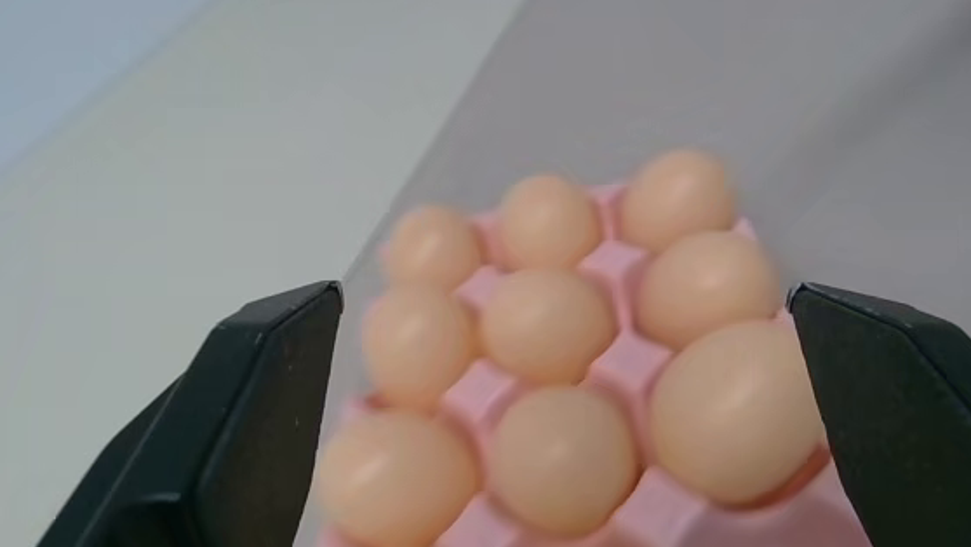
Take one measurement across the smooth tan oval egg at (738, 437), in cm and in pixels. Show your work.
Real span ≈ 3.9 cm
Edge pixels: (709, 335), (755, 497)
Span in the image = √((755 − 709)² + (497 − 335)²) = 168 px
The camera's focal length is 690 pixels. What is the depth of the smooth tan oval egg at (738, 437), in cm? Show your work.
Distance from the camera = focal length × real span / span in the image = 690 × 3.9 / 168 = 16.0 cm
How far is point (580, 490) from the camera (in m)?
0.160
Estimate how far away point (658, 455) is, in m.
0.168
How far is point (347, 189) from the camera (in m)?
0.363
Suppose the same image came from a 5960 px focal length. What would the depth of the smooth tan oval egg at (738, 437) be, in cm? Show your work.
Distance from the camera = focal length × real span / span in the image = 5960 × 3.9 / 168 = 138.4 cm
